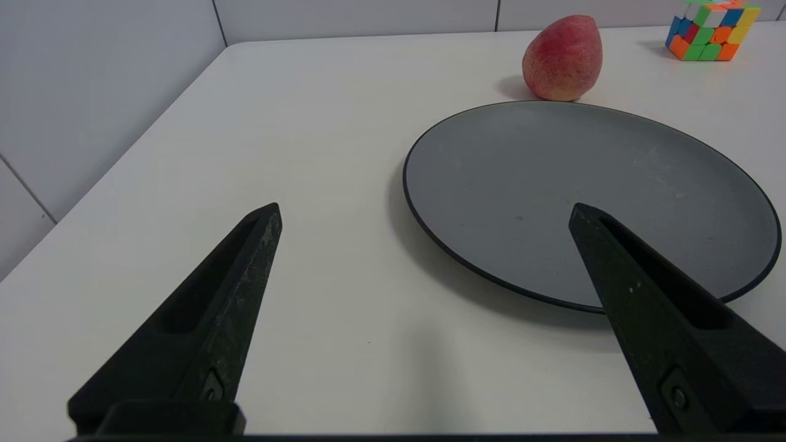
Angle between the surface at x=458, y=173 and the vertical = 79 degrees
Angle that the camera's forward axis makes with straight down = 48 degrees
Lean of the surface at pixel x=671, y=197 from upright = 80 degrees
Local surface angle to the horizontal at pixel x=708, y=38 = 88 degrees
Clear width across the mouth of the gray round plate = 21 cm
